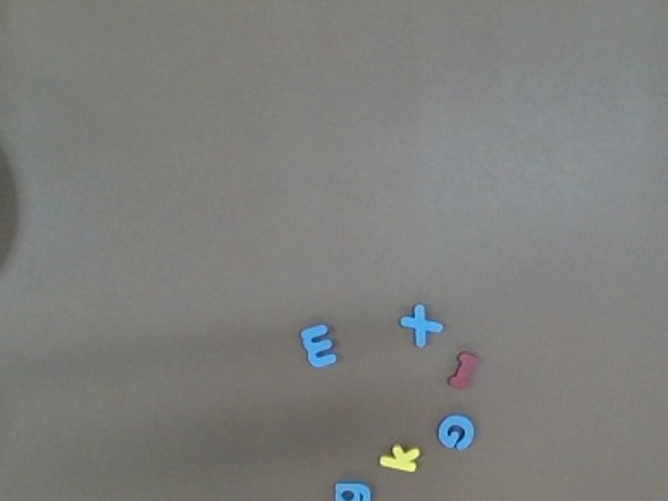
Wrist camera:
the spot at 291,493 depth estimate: 24.2 in
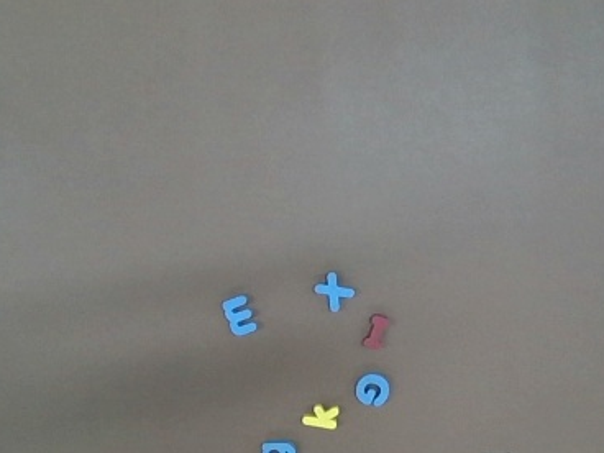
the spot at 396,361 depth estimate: 24.0 in
